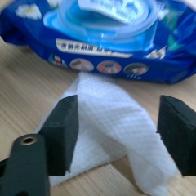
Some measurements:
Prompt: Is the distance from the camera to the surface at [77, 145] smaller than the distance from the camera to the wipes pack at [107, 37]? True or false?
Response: true

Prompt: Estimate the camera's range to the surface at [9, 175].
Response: 0.052 m

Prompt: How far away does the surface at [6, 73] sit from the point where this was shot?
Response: 0.182 m

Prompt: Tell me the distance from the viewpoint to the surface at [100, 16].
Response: 0.167 m

